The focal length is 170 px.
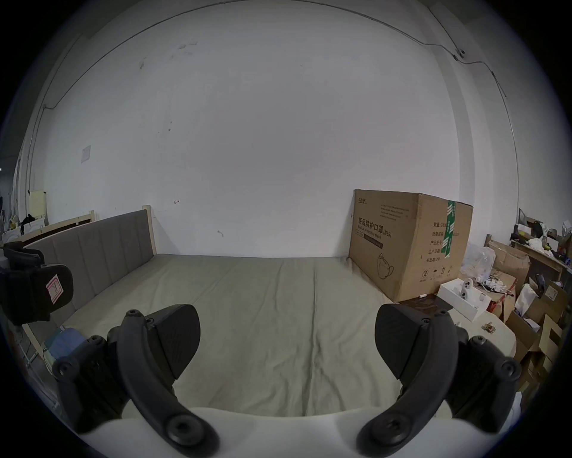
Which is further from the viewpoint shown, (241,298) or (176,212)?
(176,212)

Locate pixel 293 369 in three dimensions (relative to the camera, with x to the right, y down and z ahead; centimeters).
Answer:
(1.9, 37.8, 35.3)

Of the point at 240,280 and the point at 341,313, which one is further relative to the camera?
the point at 240,280

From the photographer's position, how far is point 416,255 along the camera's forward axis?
1.887 ft

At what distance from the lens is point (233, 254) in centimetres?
114.5

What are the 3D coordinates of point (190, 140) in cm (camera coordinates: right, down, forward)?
(-65.8, -60.6, 93.9)

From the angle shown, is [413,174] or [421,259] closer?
[421,259]

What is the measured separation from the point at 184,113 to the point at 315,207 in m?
1.174

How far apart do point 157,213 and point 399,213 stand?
1518 millimetres

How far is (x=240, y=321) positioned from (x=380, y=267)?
71.3 centimetres

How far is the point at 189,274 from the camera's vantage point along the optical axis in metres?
0.831

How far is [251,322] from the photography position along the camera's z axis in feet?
1.756

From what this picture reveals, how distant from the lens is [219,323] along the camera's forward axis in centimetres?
51.1

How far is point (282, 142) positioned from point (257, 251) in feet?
2.453

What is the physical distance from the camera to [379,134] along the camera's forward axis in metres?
1.012

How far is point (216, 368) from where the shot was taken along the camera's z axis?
330 millimetres

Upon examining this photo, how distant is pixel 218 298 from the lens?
0.654 meters

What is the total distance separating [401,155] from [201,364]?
1659 mm

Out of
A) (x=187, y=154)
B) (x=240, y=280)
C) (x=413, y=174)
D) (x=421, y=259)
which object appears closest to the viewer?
(x=421, y=259)

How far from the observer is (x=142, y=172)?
940 millimetres

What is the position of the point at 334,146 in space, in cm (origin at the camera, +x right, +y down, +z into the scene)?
(32.4, -55.8, 102.6)

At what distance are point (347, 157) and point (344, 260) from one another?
714 millimetres

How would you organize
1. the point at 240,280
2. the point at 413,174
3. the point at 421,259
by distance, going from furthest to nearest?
the point at 413,174, the point at 240,280, the point at 421,259
